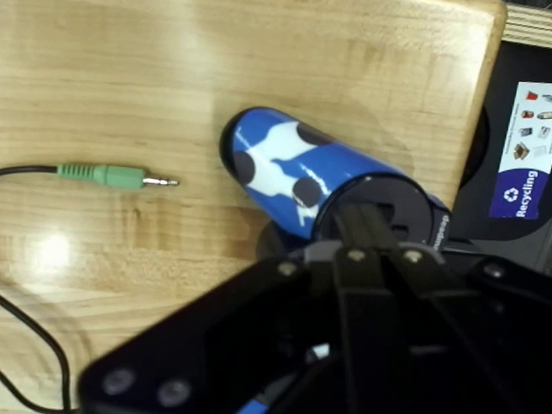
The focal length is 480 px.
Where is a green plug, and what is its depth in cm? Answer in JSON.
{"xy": [115, 176], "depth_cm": 20.7}
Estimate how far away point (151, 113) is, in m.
0.207
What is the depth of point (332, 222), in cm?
16.5
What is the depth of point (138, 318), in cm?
24.1
